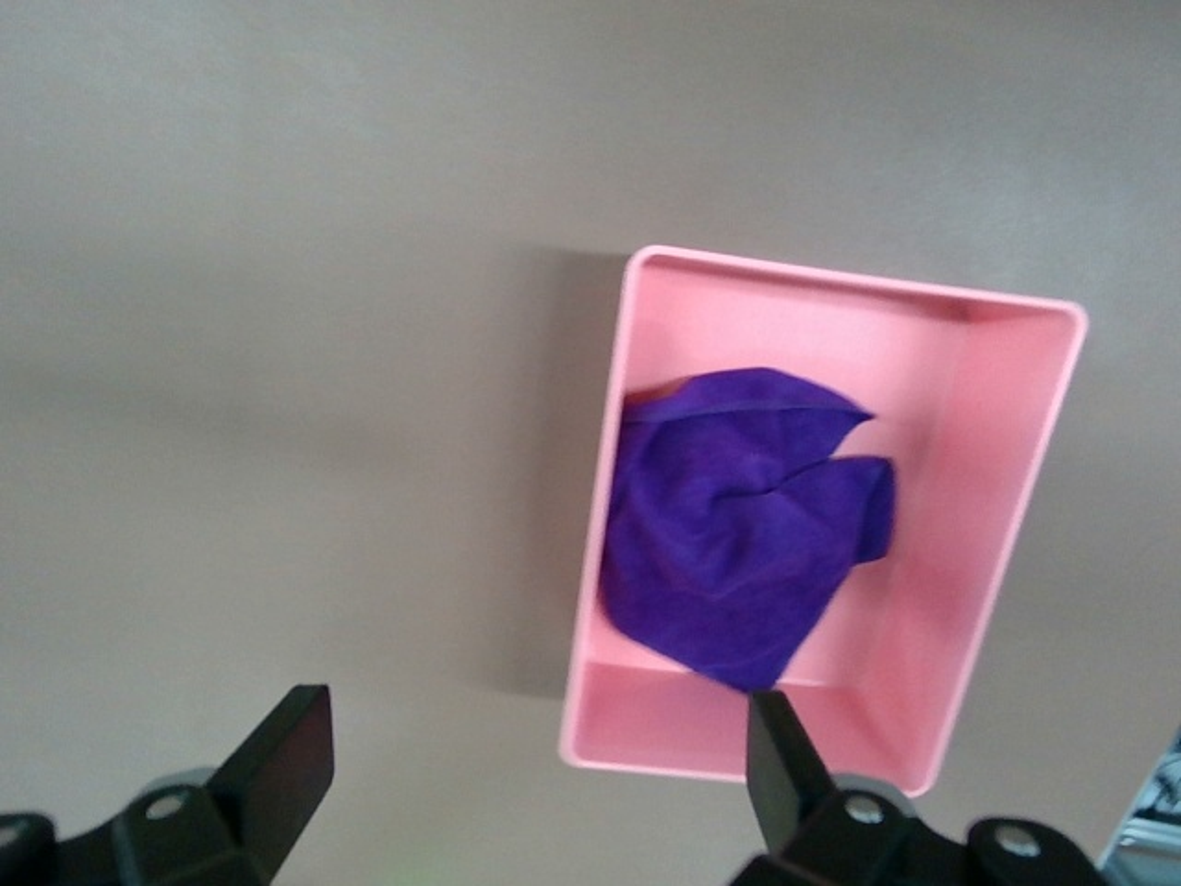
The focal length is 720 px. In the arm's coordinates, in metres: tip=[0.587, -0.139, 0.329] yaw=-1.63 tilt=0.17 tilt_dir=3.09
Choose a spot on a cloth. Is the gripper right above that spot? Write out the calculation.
Cloth: pixel (740, 526)
Where the gripper would land: (573, 397)
Gap right in the image ≈ 0.111 m
Gap up in the image ≈ -0.084 m
Image right, in the arm's axes = (cos(yaw), sin(yaw)) = (cos(-1.63), sin(-1.63)) = (-0.059, -0.998)
Image up, in the arm's axes = (-sin(yaw), cos(yaw)) = (0.998, -0.059)
Move = gap right × image right + gap up × image up = 0.111 × (-0.059, -0.998) + (-0.084) × (0.998, -0.059) = (-0.090, -0.106) m
New position = tip + move = (0.587, -0.139) + (-0.090, -0.106) = (0.497, -0.245) m
Distance to move = √((-0.090)² + (-0.106)²) = 0.139 m
Lined up (within 0.02 m)? 0.139 ≥ 0.02, so no
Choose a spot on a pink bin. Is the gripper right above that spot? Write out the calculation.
Pink bin: pixel (962, 370)
Where the gripper would land: (573, 397)
Gap right in the image ≈ 0.258 m
Gap up in the image ≈ 0.018 m
Image right, in the arm's axes = (cos(yaw), sin(yaw)) = (cos(-1.63), sin(-1.63)) = (-0.059, -0.998)
Image up, in the arm's axes = (-sin(yaw), cos(yaw)) = (0.998, -0.059)
Move = gap right × image right + gap up × image up = 0.258 × (-0.059, -0.998) + 0.018 × (0.998, -0.059) = (0.003, -0.259) m
New position = tip + move = (0.587, -0.139) + (0.003, -0.259) = (0.590, -0.398) m
Distance to move = √(0.003² + (-0.259)²) = 0.259 m
Lined up (within 0.02 m)? 0.259 ≥ 0.02, so no
